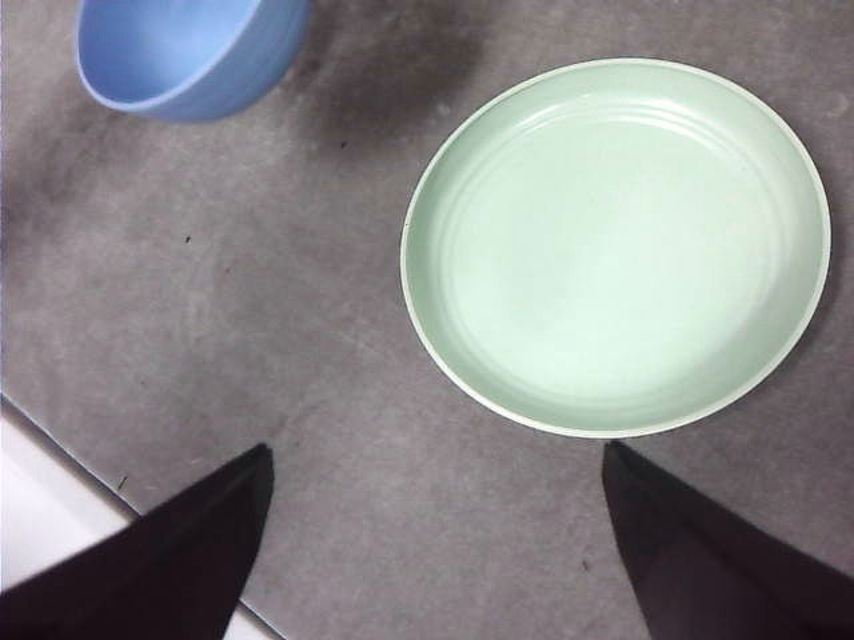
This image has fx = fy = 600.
(1) To drag the white strip toward the centre of the photo, which way should it be pulled, left or right? Format: JSON
Solution: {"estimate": "right"}
(2) Suppose a check flags an error unless the white strip sits right of the gripper from the camera's view. Would the check pass? Format: JSON
Solution: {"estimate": "no"}
